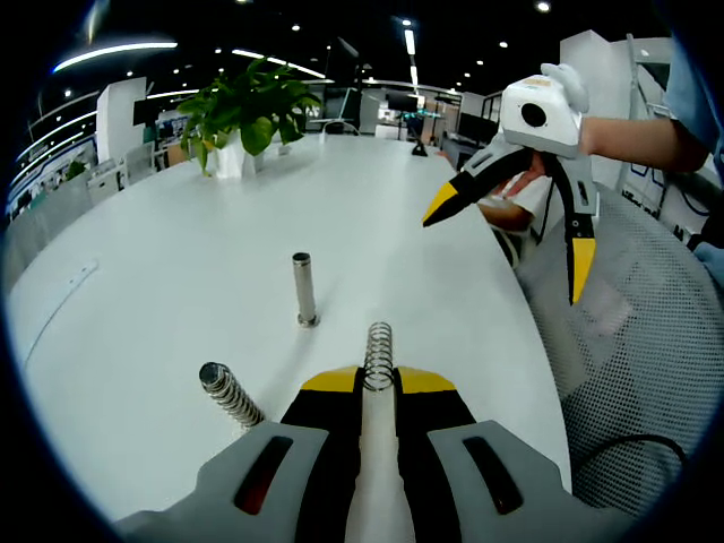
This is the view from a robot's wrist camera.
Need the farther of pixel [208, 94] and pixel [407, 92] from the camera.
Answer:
pixel [407, 92]
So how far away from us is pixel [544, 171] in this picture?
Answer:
192 mm
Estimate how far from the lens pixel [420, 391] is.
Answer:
83 mm
